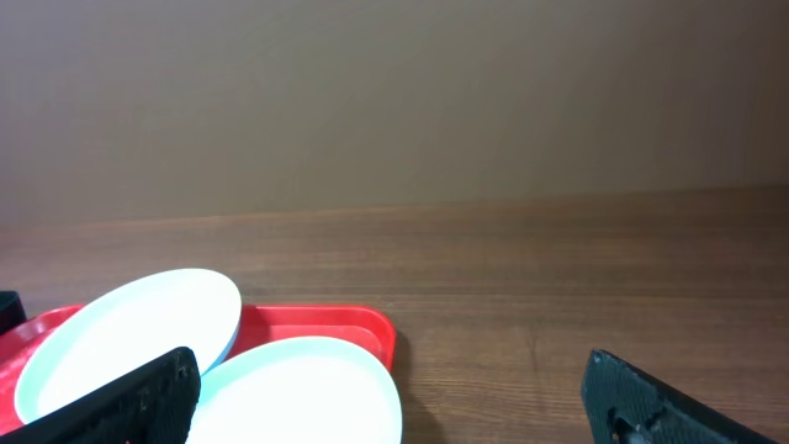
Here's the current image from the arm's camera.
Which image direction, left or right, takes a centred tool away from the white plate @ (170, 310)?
Right
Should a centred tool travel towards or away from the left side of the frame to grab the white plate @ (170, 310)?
Towards
